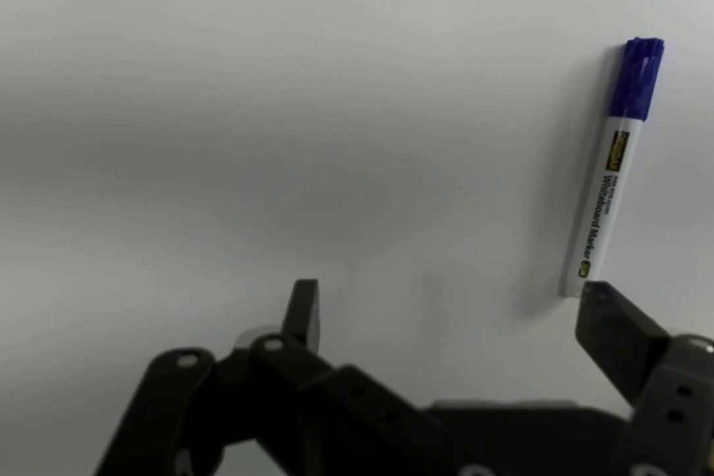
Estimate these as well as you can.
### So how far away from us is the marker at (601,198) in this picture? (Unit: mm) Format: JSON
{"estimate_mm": 243}

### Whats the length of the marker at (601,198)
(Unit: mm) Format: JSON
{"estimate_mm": 130}

